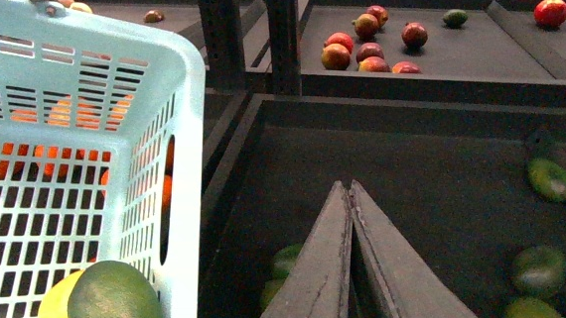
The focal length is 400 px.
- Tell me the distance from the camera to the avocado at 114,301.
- 10.6 inches.
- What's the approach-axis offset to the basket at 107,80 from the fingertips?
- 9.8 inches.
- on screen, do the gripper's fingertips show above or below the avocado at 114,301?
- Above.
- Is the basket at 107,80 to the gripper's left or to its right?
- Left.
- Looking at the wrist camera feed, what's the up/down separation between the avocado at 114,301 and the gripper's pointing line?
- 7.2 inches down.
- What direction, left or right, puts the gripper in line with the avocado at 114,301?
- Left.
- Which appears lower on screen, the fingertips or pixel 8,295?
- Pixel 8,295.
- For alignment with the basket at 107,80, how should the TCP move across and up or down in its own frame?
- 7.5 inches left and 3.7 inches down.
